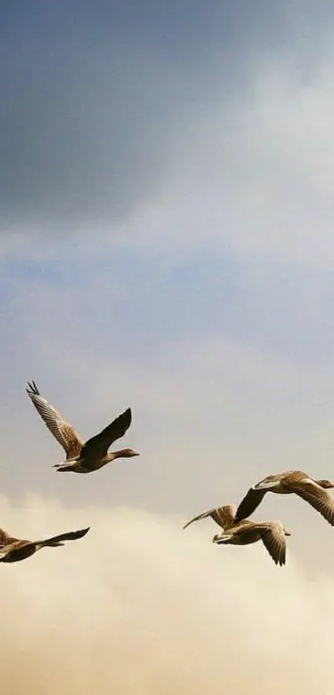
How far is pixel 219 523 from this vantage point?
44.0 meters

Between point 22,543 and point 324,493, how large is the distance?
43.5 feet

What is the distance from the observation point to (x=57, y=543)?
1606 inches

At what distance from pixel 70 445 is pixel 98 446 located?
190 inches

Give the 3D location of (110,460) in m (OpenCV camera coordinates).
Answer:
(-2.72, 5.44, 46.88)

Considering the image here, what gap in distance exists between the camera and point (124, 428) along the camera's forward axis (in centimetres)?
4025

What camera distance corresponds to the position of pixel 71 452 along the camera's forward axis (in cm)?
4728

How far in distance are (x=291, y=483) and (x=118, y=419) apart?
27.6 feet

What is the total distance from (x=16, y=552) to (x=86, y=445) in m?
5.62

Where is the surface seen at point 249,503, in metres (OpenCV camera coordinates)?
(3.66, 6.95, 43.38)

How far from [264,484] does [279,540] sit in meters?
3.36

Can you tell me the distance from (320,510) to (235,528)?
12.7ft

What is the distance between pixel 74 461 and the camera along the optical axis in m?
45.3

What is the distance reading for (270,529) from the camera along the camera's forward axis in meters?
40.5

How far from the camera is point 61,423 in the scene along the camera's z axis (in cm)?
4994

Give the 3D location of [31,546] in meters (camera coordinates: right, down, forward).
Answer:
(-5.79, 8.53, 41.66)

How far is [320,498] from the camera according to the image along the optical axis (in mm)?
42062

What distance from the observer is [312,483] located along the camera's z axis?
42.8 m
